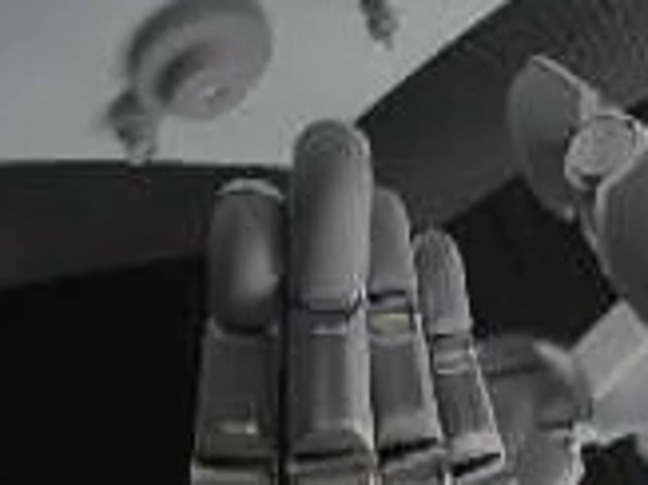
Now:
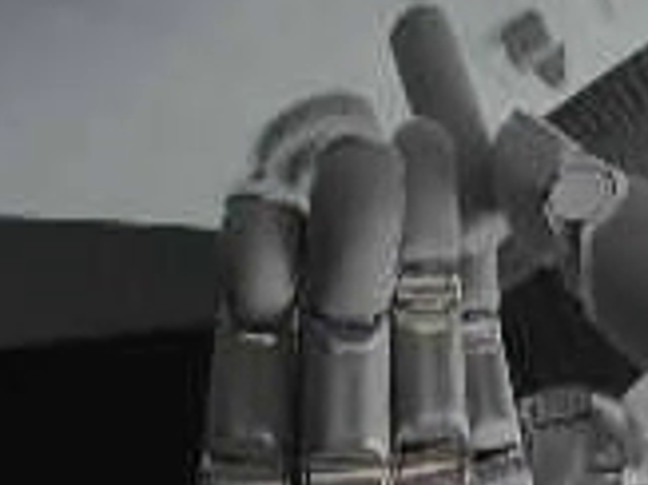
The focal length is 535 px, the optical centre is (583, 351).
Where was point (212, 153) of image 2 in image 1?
[74, 70]
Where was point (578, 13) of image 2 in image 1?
out of view
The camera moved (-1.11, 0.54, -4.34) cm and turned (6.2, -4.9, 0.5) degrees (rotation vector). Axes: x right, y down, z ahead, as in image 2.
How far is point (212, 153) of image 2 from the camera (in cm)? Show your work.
Same point in image 1: (74, 70)
Lens distortion: too large to triangulate
Estimated depth ≈ 20.4 cm
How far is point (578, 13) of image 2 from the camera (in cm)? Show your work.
Same point in image 1: out of view, so can't triangulate
Estimated depth ≈ 26.7 cm
